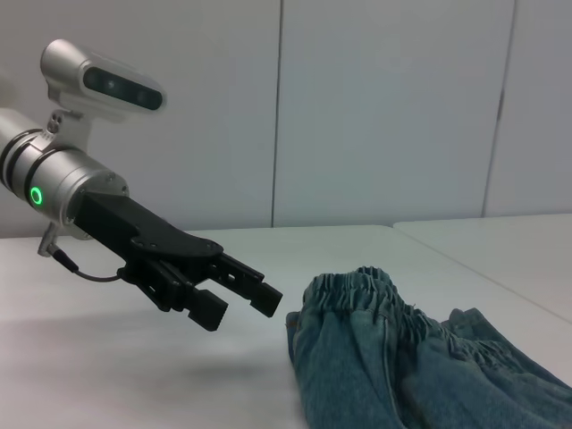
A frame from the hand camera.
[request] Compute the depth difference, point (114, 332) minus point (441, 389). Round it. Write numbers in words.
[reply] fourteen centimetres
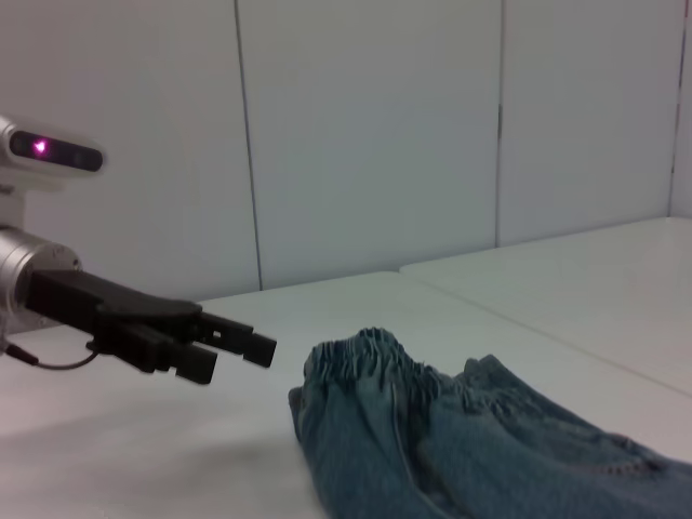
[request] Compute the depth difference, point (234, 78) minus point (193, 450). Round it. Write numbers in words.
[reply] twenty-nine centimetres
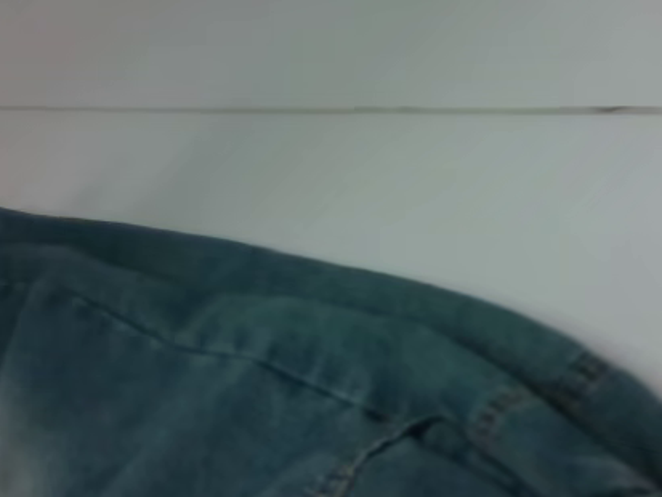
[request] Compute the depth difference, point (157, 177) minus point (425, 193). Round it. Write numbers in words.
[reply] eleven centimetres
